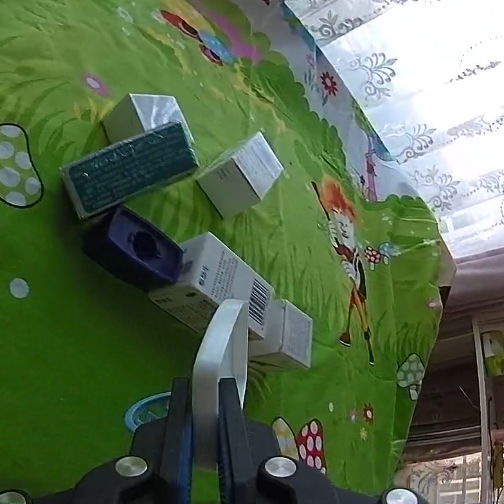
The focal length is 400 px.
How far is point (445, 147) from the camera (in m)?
0.72
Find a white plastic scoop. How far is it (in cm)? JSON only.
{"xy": [222, 355], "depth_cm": 10.9}
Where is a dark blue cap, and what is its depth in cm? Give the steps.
Pixel: (133, 252)
Edge pixels: (94, 224), (177, 279)
Size in the image = √((177 − 94)² + (279 − 224)²) = 100 px
Actual size ≈ 5.6 cm
Depth = focal length × actual size / size in the image = 400 × 5.6 / 100 = 22.4 cm
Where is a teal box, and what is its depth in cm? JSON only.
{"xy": [130, 168], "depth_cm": 19.8}
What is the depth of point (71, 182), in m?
0.19
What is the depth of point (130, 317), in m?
0.23
